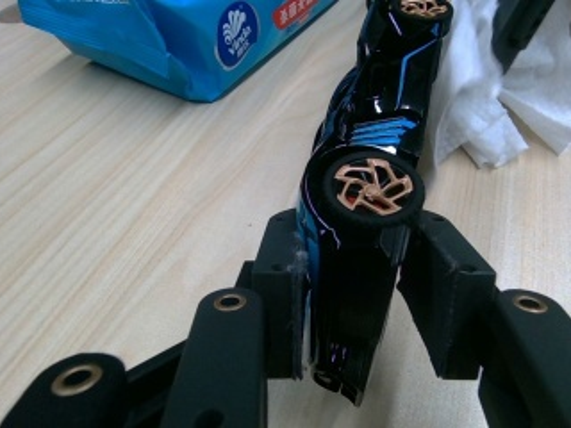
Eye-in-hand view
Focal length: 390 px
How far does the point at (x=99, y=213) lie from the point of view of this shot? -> 17.7 cm.
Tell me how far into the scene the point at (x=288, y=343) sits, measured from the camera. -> 7.6 cm.
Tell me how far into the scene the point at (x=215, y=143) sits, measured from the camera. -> 19.8 cm.
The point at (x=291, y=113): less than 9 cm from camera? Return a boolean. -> False
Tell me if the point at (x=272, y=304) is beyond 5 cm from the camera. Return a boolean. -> True
